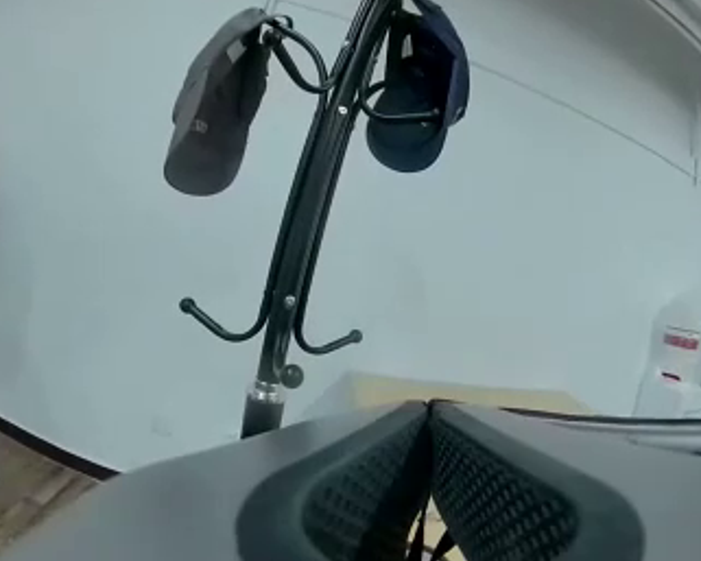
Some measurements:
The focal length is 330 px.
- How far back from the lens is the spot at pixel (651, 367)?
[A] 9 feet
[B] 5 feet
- [B]
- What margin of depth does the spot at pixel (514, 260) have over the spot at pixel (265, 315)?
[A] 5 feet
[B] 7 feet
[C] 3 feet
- [C]
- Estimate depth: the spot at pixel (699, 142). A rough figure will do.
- 5 feet.
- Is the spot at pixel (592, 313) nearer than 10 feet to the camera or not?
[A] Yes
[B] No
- [A]
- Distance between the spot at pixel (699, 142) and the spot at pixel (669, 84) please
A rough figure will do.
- 2 feet.
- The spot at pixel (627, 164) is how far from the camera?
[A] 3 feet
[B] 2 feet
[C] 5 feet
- [C]
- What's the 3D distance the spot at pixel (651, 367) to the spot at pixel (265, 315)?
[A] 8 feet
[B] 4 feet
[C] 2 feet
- [A]
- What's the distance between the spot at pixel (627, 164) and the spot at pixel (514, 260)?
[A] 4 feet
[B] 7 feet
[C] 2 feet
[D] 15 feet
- [A]
